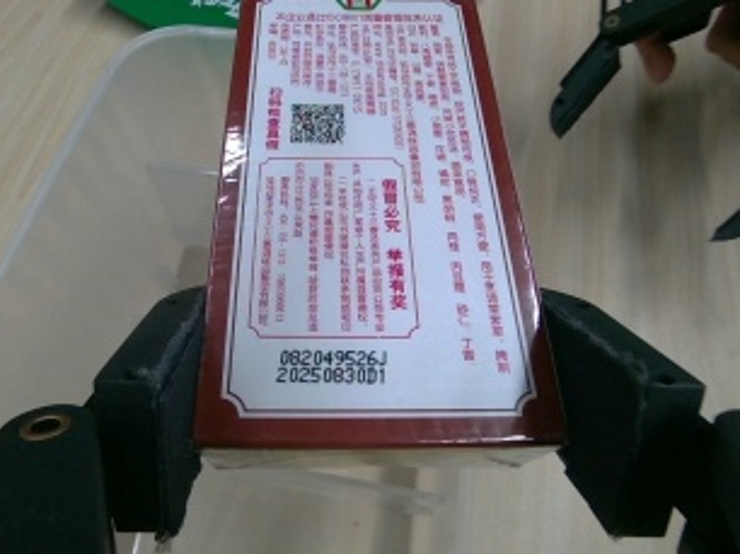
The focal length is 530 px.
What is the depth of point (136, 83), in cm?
19.6
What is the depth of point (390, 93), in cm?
9.9
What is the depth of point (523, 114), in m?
0.295
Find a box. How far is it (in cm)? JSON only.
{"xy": [378, 359], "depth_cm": 7.6}
